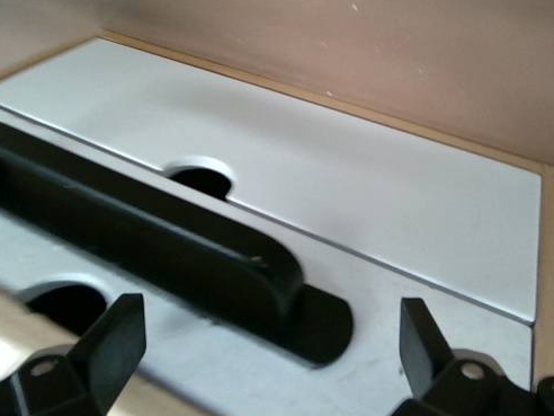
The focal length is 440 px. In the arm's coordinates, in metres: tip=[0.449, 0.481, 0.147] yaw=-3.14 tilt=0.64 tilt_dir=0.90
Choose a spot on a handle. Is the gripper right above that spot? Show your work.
Handle: pixel (134, 224)
Going straight down, the gripper lands at: (332, 208)
Offset right in the image: about -0.062 m
Offset up in the image: about 0.018 m (as if seen from straight overhead; perspective puts the point's pixel below the landing spot)
Image right, in the arm's axes = (cos(yaw), sin(yaw)) = (cos(-3.14), sin(-3.14)) = (-1.000, -0.002)
Image up, in the arm's axes = (-sin(yaw), cos(yaw)) = (0.002, -1.000)
Move = offset right * image right + offset up * image up = -0.062 * (-1.000, -0.002) + 0.018 * (0.002, -1.000) = (0.062, -0.018) m
Goal = tip + move = (0.449, 0.481) + (0.062, -0.018) = (0.511, 0.463) m
Length of the move = sqrt(0.062^2 + (-0.018)^2) = 0.065 m
Lined up (within 0.02 m)? 0.065 >= 0.02, so no
